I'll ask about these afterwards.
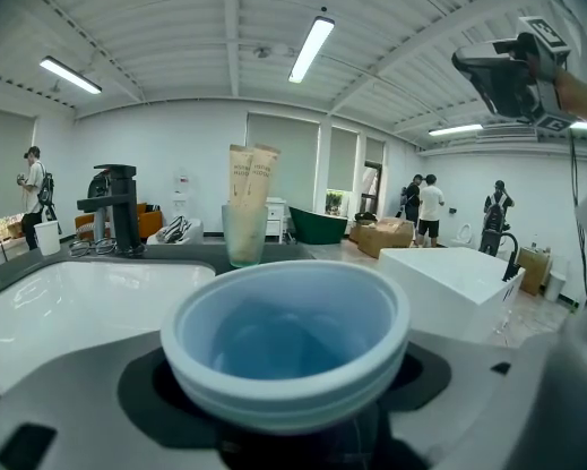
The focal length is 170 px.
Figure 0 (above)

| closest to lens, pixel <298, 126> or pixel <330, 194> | pixel <298, 126> |
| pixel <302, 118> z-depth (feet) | 10 |
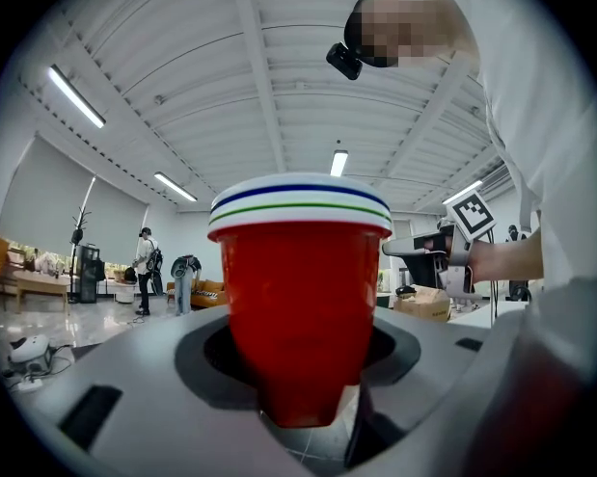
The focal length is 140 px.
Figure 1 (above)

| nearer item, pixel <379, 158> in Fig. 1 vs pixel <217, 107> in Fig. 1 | pixel <217, 107> in Fig. 1 |
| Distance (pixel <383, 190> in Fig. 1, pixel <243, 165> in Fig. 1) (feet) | 10 |
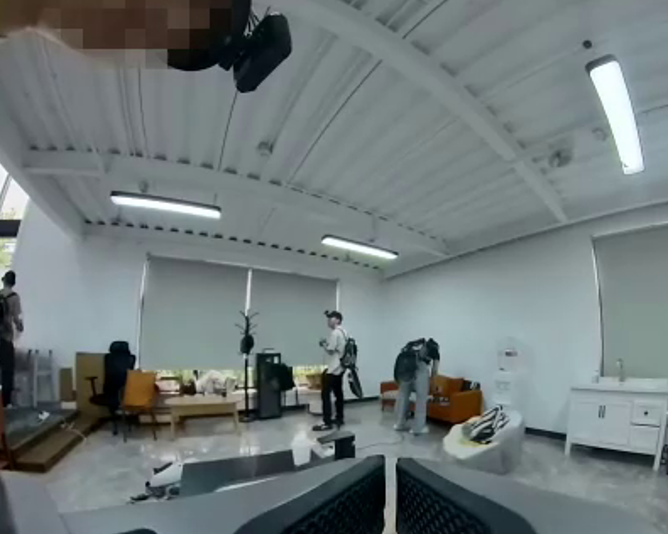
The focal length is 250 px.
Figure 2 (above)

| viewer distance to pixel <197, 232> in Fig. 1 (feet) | 12 |
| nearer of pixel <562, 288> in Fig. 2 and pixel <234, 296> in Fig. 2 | pixel <562, 288> in Fig. 2 |
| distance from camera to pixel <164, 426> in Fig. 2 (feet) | 9 |
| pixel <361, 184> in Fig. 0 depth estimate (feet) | 13 |
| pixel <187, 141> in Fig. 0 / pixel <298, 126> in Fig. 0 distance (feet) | 7 |
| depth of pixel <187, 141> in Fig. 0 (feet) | 9 |
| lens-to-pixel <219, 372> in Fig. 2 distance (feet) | 13 |
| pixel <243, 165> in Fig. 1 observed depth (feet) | 8 |
